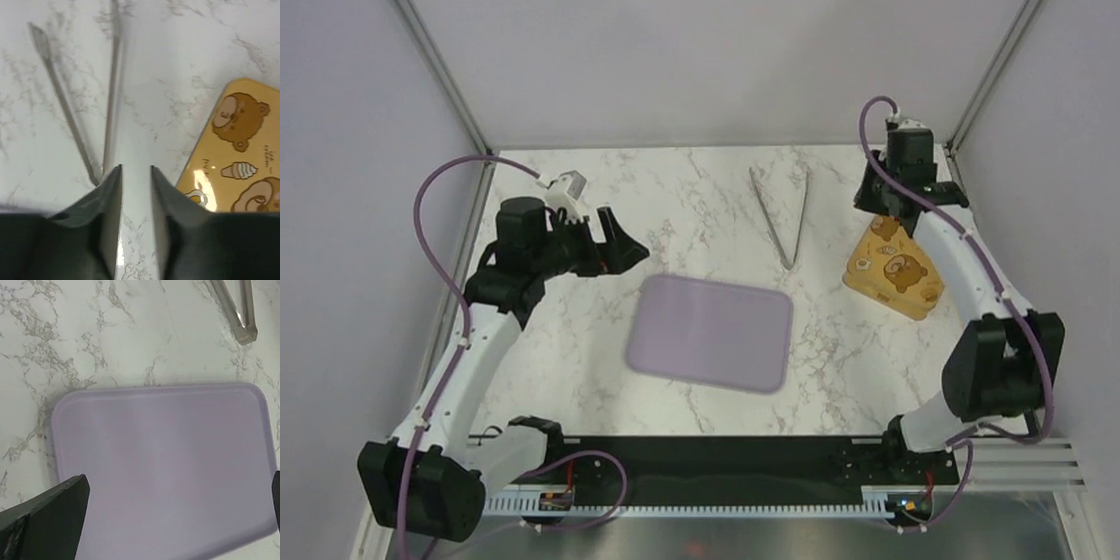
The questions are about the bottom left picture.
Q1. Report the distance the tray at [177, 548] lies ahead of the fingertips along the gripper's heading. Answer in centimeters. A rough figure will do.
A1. Approx. 7 cm

